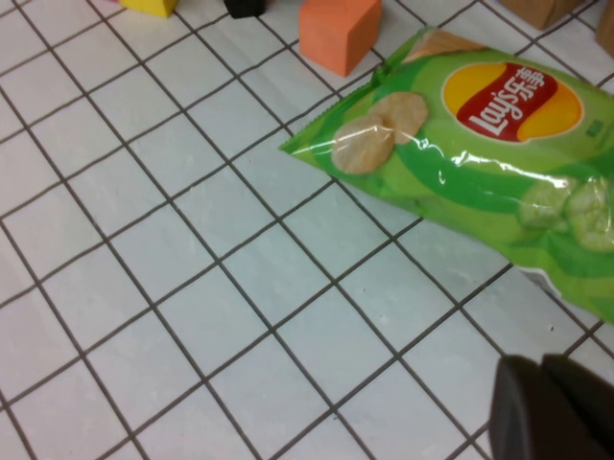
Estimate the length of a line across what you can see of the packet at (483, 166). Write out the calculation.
Physical size ≈ 9.5 cm
Edge pixels: (451, 227), (538, 64)
Apparent size = √((538 - 451)² + (227 - 64)²) = 185 px
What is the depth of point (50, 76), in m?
0.36
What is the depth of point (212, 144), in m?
0.34
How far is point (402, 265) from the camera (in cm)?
29.9
